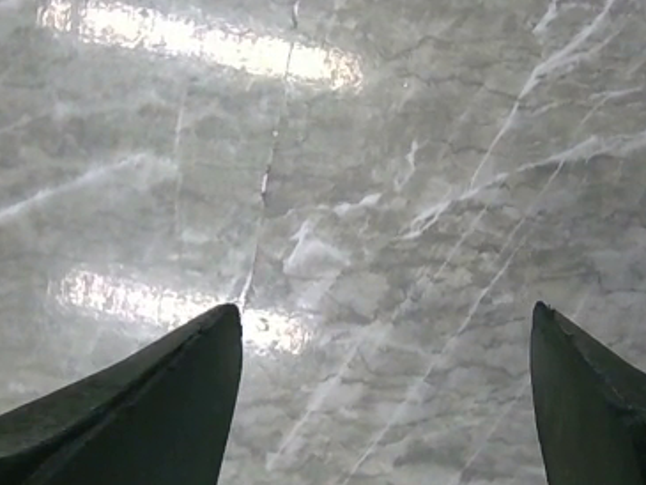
Q1. Say the depth of point (13, 372). Use centimeters.
A1. 29.8 cm.

Q2. Say the depth of the bare marble table at (411, 82). Use centimeters.
A2. 25.6 cm.

Q3. Say the depth of point (84, 227). Use centimeters.
A3. 28.4 cm.

Q4. Say the depth of point (491, 422). Use centimeters.
A4. 27.0 cm.

